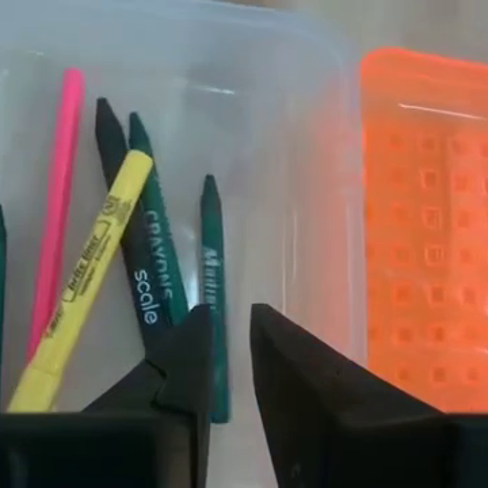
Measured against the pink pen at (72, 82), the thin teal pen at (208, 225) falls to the right in the image.
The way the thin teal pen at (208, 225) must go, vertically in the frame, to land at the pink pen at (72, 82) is up.
